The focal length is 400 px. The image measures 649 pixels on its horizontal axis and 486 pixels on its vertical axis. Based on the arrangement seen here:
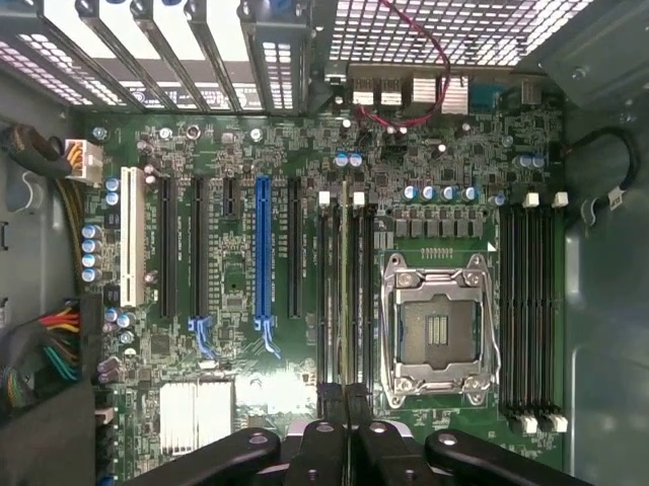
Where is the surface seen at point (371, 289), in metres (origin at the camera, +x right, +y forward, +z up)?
(0.032, 0.263, -0.027)

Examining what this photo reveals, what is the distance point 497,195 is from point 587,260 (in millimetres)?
72

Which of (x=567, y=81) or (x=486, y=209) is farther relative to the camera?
(x=486, y=209)

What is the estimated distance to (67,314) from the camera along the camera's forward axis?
0.228m

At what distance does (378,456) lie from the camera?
0.085m

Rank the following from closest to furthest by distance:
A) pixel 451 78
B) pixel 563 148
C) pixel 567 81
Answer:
pixel 567 81 → pixel 451 78 → pixel 563 148

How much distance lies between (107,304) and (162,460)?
10.8cm

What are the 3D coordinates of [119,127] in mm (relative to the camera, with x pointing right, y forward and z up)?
(-134, 259, 79)

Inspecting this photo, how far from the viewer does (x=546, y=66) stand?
225mm

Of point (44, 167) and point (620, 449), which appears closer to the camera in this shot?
point (44, 167)

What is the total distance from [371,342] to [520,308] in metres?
0.105

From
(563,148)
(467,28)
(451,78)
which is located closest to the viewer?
(467,28)

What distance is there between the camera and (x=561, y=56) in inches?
8.27

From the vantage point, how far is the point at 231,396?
25.8cm

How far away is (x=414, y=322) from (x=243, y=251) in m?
0.123

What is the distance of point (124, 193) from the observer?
9.64 inches

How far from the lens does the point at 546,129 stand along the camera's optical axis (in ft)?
0.910

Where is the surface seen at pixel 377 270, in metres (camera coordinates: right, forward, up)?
(0.036, 0.268, -0.015)

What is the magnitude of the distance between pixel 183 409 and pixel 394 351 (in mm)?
141

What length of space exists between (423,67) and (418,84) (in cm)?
1.0

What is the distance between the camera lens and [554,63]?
0.713 feet

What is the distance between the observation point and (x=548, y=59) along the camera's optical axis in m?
0.220

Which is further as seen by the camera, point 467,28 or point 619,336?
point 619,336
